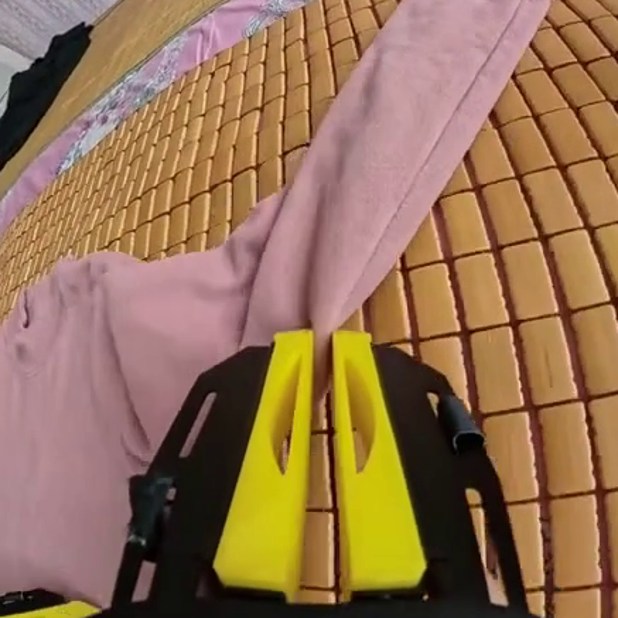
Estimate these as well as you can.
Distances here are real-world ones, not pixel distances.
Input: What distance separates pixel [553, 383] from pixel [415, 304]? Tell me briefly.
Output: approx 6.8 centimeters
Input: What distance separates pixel [566, 403] from pixel [150, 2]? Tell me briefly.
Output: approx 103.4 centimeters
Input: What distance separates pixel [226, 444] from pixel [570, 611]? Tell me briefly.
Output: approx 14.0 centimeters
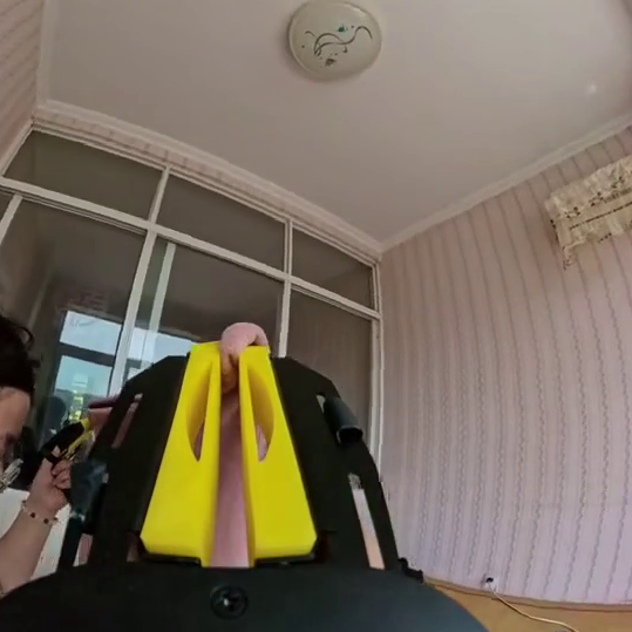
Input: What distance separates pixel [46, 303] from pixel [470, 277]? Tell me briefly.
Output: approx 235.6 centimeters
Input: What distance separates pixel [496, 209] from pixel [522, 426]? Tell me briefly.
Output: approx 127.2 centimeters
Input: What distance separates pixel [335, 518] from pixel [420, 486]? Tell me briefly.
Output: approx 208.9 centimeters
